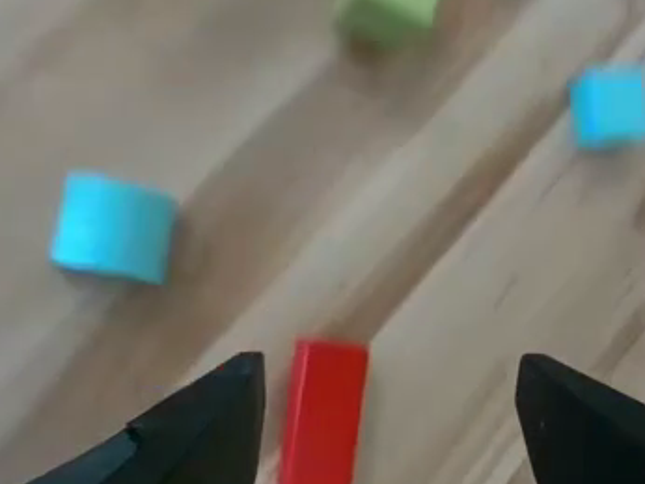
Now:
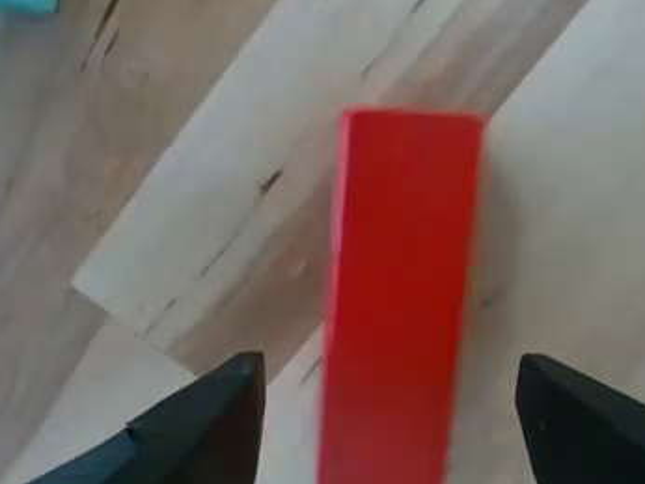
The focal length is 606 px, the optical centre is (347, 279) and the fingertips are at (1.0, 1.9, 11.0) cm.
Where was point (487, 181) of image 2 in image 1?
[367, 376]
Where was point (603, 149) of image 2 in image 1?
[422, 362]
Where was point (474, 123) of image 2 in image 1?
[366, 352]
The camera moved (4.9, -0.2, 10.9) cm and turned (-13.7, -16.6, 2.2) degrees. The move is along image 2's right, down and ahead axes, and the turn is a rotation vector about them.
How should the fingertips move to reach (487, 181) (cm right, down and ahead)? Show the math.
In image 1: (367, 376)
Lens distortion: small
Without the rotation = (367, 376) rotated by (13.7, 16.6, -2.2) degrees = (550, 226)
Disparity in x = 550 - 487 = 63 px
Pixels from centre = 550 - 347 = 203 px
Depth = (focal length * move right - pixels from centre * move ahead) / disparity = (606 * 4.9 - 203 * 10.9) / 63 = (2969.4 - 2212.7) / 63 = 756.7 / 63 = 12.0 cm
Right of the camera = (x - centre x) * depth / focal length = (487 - 347) * 12.0 / 606 = 2.8 cm
Down from the camera = (y - centre y) * depth / focal length = (181 - 279) * 12.0 / 606 = -1.9 cm
From the fingertips = (right, down, depth) - fingertips = (2.8, -1.9, 12.0) - (1.0, 1.9, 11.0) = (1.8, -3.8, 1.0) cm
Between the fingers? no
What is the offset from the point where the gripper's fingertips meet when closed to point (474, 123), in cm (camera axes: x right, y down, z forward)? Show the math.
In image 1: (366, 352)
Lens distortion: small
Without the rotation = (366, 352) rotated by (13.7, 16.6, -2.2) degrees = (549, 201)
Disparity in y = 201 - 123 = 78 px
Pixels from centre = 201 - 279 = -78 px
Depth = (focal length * move down - pixels from centre * move ahead) / disparity = (606 * (-0.2) - (-78) * 10.9) / 78 = (-121.2 - (-850.2)) / 78 = 729 / 78 = 9.3 cm
Right of the camera = (x - centre x) * depth / focal length = (474 - 347) * 9.3 / 606 = 1.9 cm
Down from the camera = (y - centre y) * depth / focal length = (123 - 279) * 9.3 / 606 = -2.4 cm
From the fingertips = (right, down, depth) - fingertips = (1.9, -2.4, 9.3) - (1.0, 1.9, 11.0) = (0.9, -4.3, -1.7) cm
Between the fingers? no
